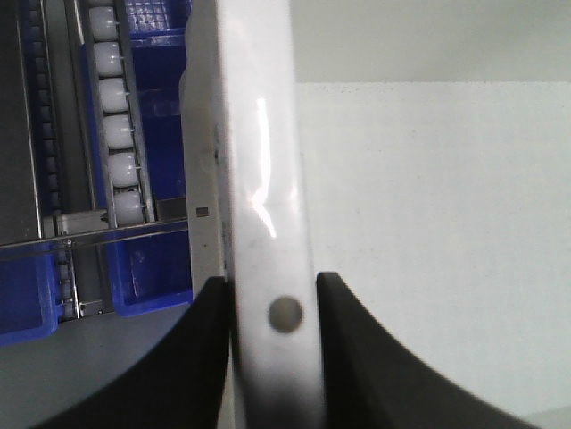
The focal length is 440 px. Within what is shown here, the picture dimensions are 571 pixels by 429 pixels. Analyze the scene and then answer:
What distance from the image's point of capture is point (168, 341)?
8.3 cm

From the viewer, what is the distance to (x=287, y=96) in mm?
95

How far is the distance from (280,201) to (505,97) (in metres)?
0.324

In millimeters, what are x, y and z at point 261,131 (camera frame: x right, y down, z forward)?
(-3, -13, 93)

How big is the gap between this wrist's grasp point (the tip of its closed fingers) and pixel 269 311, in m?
0.034

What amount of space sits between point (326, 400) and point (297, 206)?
4.0cm

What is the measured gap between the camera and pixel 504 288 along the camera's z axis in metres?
0.328

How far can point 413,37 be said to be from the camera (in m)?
0.275

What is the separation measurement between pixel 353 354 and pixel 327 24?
0.204m

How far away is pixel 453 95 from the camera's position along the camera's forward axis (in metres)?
0.336

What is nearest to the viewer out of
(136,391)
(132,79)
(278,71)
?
(136,391)

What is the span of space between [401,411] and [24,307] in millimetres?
917

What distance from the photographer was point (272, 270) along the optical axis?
8.8 cm

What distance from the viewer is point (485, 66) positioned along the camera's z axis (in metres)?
0.323

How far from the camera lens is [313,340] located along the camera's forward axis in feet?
0.286

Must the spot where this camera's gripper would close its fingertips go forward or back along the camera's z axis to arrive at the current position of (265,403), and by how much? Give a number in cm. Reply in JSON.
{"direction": "back", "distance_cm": 3.6}

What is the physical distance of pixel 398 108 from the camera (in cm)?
31.7

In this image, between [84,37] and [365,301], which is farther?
[84,37]

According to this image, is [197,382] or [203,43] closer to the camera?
[197,382]

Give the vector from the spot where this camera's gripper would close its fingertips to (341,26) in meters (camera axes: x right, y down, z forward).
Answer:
(0.036, -0.123, 0.125)

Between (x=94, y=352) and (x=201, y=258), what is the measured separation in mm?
832

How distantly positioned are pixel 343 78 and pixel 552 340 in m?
0.262

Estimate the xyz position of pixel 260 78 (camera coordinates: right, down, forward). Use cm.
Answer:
(-0.3, -2.5, 9.5)

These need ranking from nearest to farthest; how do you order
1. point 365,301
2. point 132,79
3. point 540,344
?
1. point 365,301
2. point 540,344
3. point 132,79

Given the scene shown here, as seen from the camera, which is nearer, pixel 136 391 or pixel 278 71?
pixel 136 391

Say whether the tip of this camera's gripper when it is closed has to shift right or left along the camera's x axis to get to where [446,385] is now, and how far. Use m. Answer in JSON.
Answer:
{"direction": "right", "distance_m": 0.027}

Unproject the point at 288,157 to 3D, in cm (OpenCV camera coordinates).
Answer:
(0.3, -0.8, 9.2)
